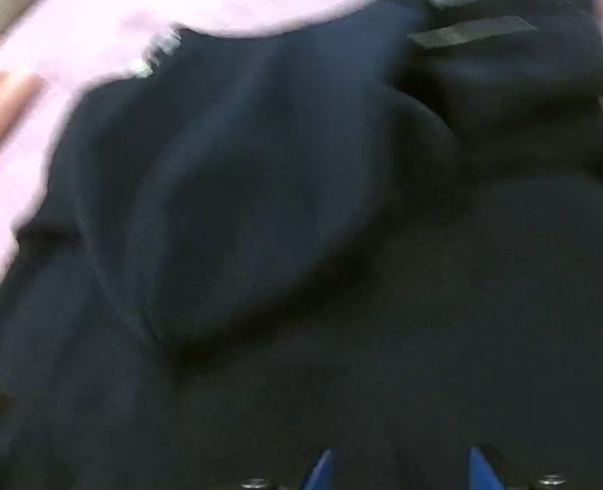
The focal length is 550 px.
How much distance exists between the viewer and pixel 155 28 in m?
0.719

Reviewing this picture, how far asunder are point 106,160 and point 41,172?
0.793 feet

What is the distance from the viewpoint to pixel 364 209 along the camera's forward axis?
10.11 inches

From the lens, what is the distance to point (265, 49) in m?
0.402

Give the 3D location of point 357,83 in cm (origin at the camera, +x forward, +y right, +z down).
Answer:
(28.9, 2.8, -8.8)

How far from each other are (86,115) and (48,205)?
88mm

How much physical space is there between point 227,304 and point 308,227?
0.058 metres

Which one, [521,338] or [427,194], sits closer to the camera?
[521,338]

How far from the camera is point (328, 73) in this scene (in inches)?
12.71

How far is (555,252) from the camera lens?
0.807 ft

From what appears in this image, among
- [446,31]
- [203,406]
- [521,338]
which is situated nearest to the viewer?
[521,338]

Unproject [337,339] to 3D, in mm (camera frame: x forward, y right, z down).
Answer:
(269, 17, 47)

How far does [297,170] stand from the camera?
0.301 m

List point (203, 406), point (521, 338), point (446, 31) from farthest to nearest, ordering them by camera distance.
point (446, 31)
point (203, 406)
point (521, 338)

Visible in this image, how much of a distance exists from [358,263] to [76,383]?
199mm

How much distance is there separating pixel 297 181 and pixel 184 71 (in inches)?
7.61

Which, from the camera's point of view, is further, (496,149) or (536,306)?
(496,149)

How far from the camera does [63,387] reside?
33.3 centimetres

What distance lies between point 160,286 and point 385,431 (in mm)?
139

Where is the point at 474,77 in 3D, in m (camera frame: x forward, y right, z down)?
(0.298, 0.096, -0.100)

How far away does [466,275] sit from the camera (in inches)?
10.19

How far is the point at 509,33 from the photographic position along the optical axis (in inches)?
12.56
